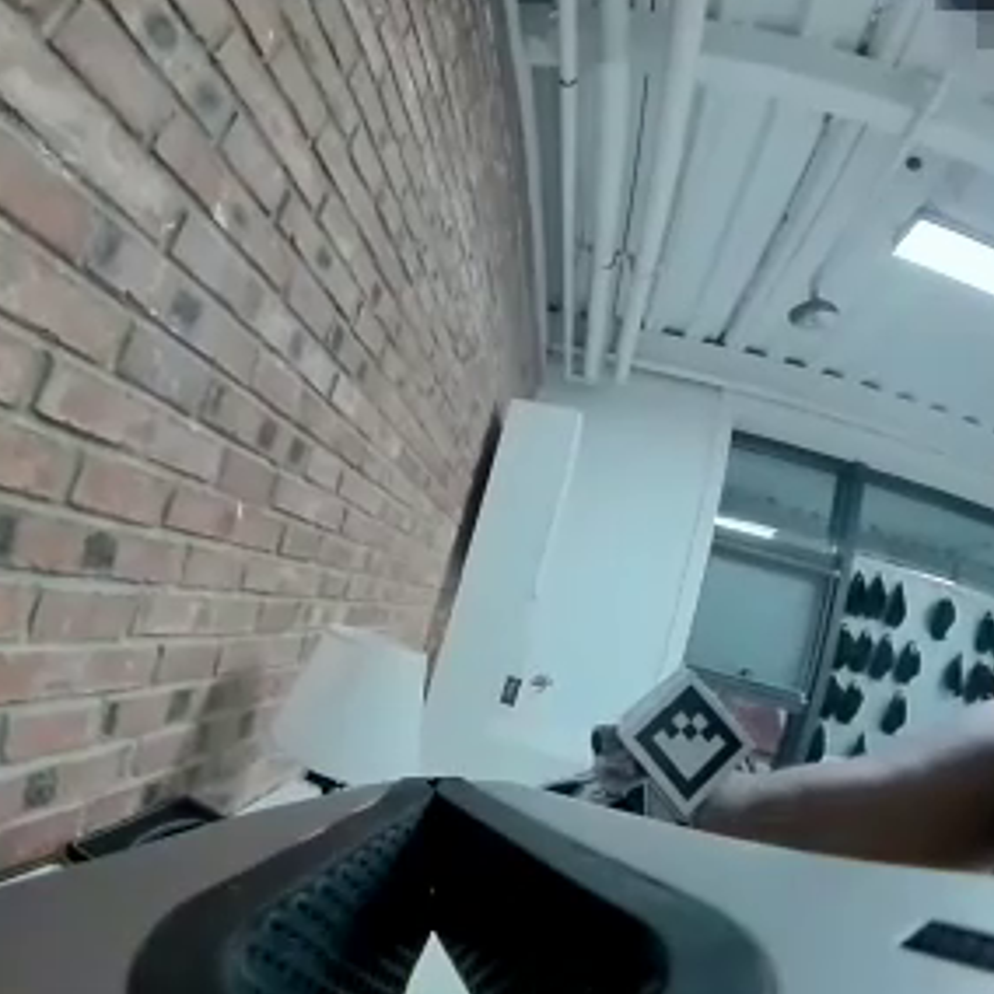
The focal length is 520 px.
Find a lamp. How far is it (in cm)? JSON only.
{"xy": [348, 719], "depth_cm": 63.6}
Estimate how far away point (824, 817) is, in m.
0.248
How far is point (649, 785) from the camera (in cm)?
27.8
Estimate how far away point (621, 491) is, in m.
2.802
